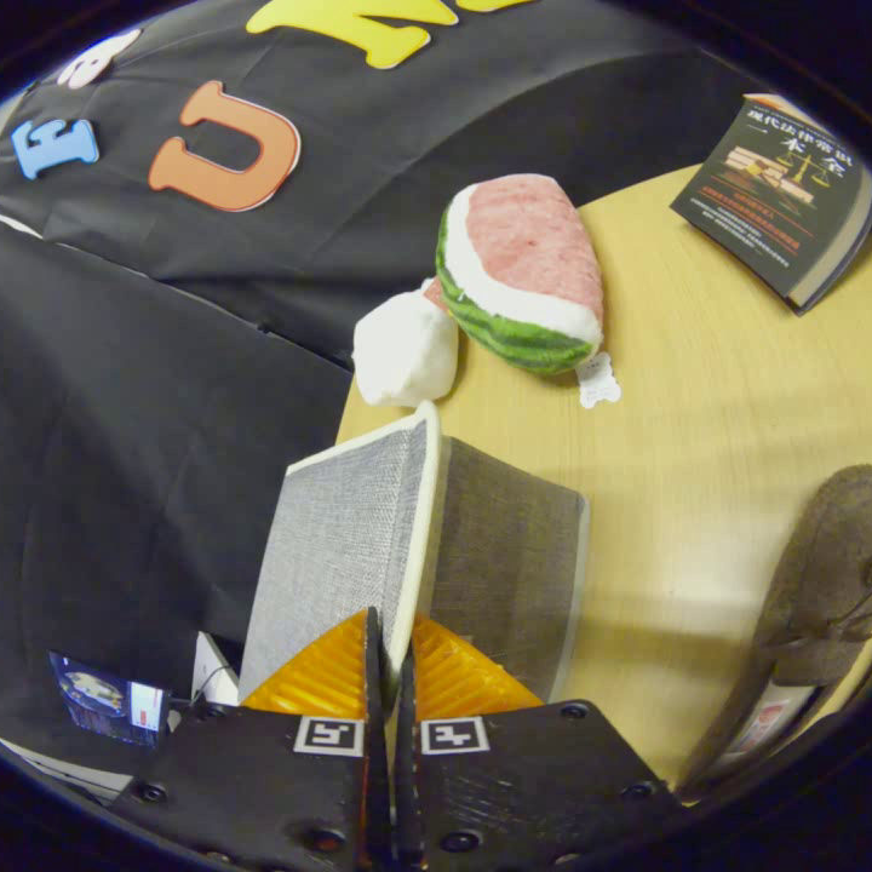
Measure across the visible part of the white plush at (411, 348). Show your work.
Actual size: about 12.2 cm
Edge pixels: (354, 348), (457, 348)
Size in the image = 457 - 354 = 103 px
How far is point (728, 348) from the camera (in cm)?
21.7
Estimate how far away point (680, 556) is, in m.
0.203
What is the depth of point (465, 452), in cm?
17.7
